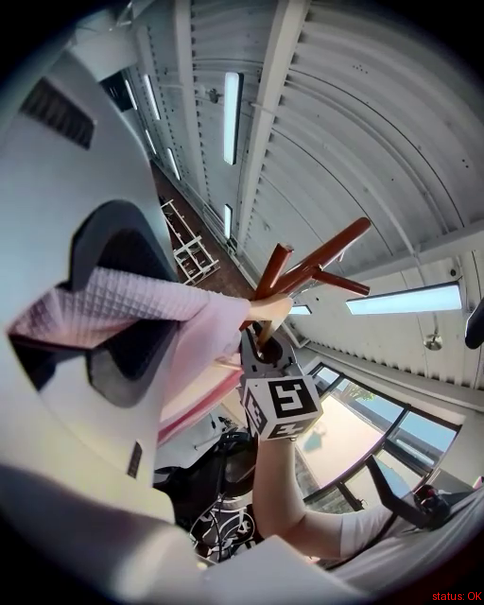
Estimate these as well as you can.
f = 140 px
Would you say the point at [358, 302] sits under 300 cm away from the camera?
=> yep
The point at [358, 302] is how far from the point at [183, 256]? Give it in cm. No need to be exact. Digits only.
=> 442
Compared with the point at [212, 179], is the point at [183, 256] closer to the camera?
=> nope
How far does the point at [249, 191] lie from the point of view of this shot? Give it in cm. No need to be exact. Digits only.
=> 195
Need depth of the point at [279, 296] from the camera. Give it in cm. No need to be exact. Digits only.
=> 19
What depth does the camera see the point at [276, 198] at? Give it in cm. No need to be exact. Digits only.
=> 184
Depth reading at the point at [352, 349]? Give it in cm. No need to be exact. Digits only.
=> 251
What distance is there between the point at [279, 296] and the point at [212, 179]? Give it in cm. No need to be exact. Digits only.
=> 403
